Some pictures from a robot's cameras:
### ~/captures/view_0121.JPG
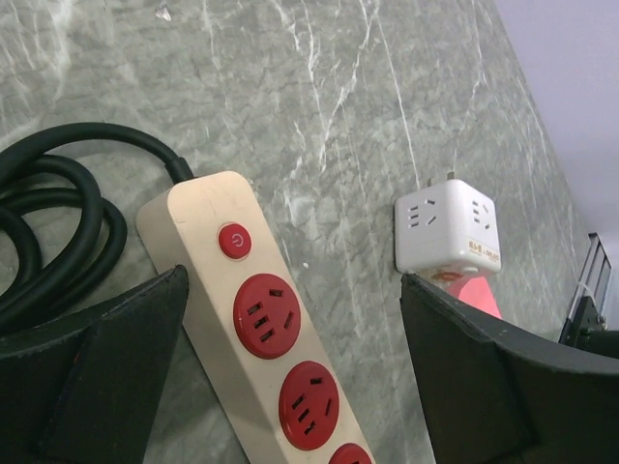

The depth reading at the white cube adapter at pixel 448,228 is 24.6 centimetres.
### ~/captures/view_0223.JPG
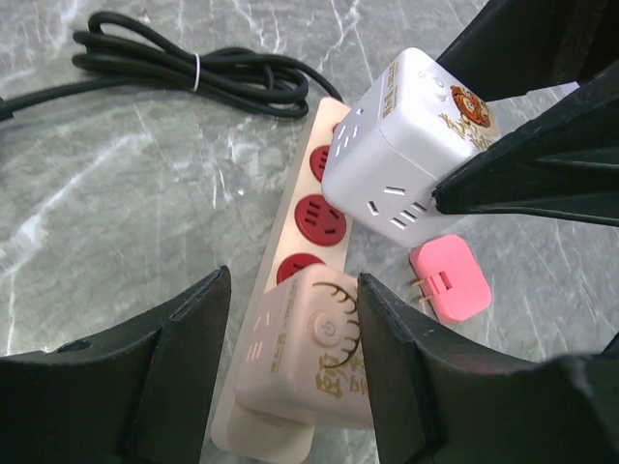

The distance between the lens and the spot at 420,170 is 14.0 centimetres.
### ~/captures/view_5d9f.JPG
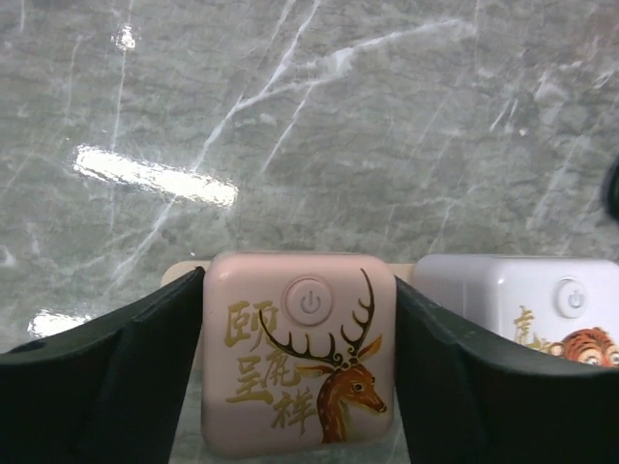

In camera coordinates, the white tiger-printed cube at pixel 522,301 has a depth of 12.3 centimetres.
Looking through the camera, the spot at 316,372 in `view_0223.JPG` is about 13.8 centimetres away.
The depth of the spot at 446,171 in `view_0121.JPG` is 36.5 centimetres.
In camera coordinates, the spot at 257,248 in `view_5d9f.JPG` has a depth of 19.5 centimetres.
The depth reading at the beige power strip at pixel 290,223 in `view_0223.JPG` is 23.6 centimetres.
